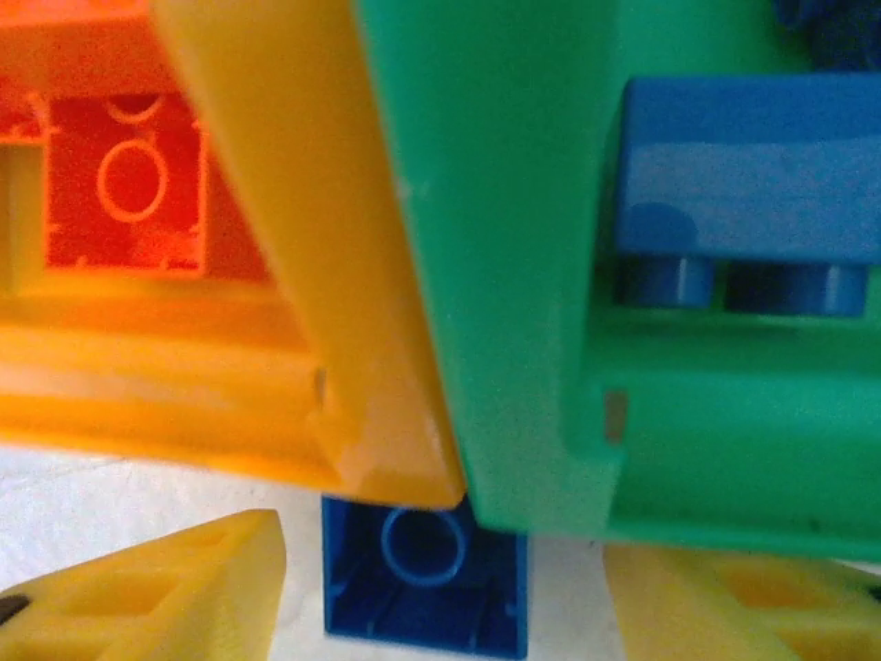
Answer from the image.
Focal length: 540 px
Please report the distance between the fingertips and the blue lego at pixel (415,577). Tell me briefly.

approx 12mm

